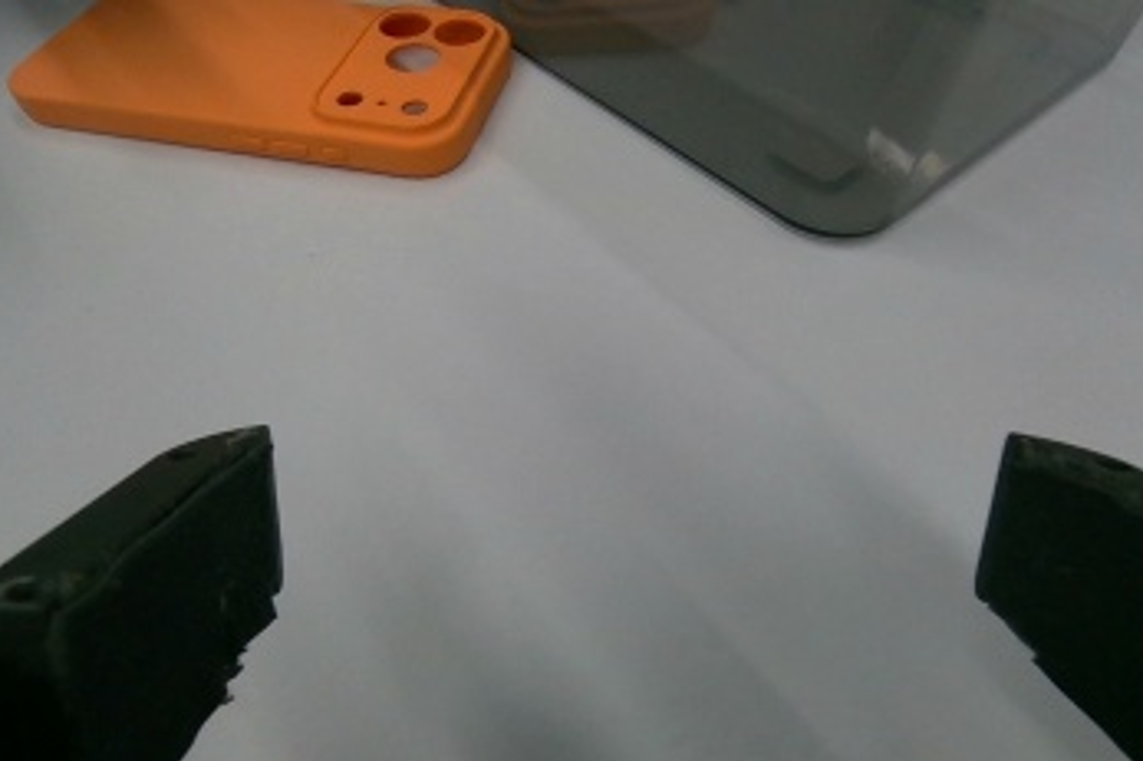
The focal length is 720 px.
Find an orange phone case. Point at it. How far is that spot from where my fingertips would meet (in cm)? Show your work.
Where the fingertips would meet: pixel (612, 437), depth ≈ 11.2 cm
Orange phone case: pixel (261, 84), depth ≈ 21.9 cm
Ahead = object depth - fingertip depth = 21.9 - 11.2 = 10.7 cm
Right of the fingertips ≈ -9.9 cm
Down from the fingertips ≈ -10.2 cm
Total distance = sqrt(ahead^2 + right^2 + down^2) = sqrt(10.7^2 + (-9.9)^2 + (-10.2)^2) = 17.8 cm
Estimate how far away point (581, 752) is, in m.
0.122
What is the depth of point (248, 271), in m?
0.191
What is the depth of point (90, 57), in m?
0.233
